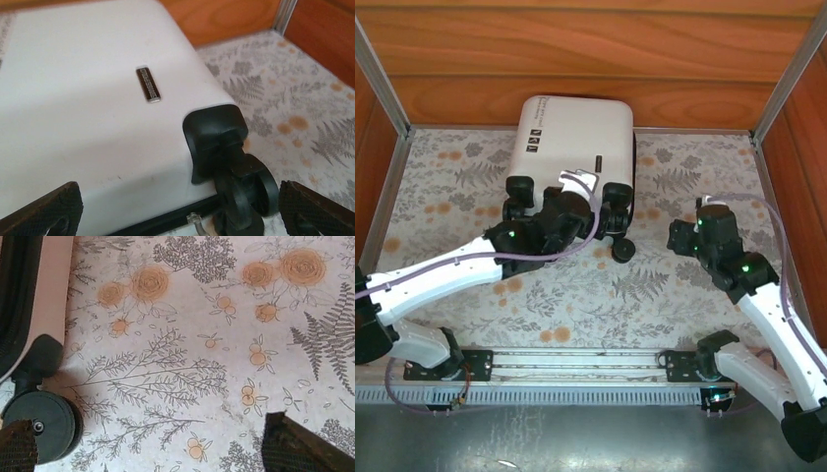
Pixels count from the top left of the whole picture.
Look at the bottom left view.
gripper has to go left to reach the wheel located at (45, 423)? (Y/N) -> Y
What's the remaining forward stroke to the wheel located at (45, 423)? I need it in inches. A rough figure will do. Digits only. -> 5
